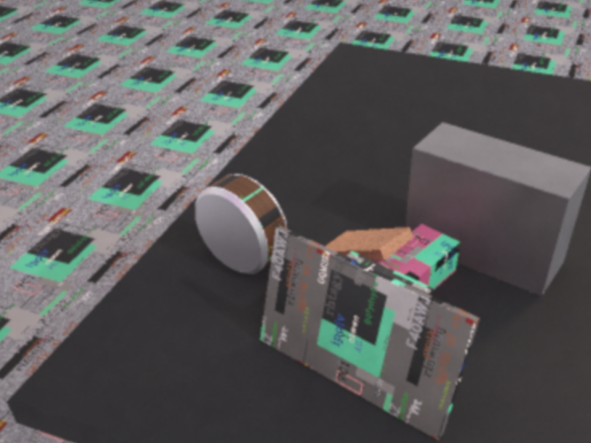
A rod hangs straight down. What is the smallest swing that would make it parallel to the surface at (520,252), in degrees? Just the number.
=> 0
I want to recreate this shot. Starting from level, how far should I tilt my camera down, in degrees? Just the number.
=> 36
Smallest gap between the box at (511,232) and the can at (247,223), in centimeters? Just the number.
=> 11.5
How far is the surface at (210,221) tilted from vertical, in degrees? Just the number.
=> 0
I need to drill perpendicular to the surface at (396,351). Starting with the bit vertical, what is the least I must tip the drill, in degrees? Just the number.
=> 75
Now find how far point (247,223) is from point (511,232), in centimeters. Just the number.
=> 22.3
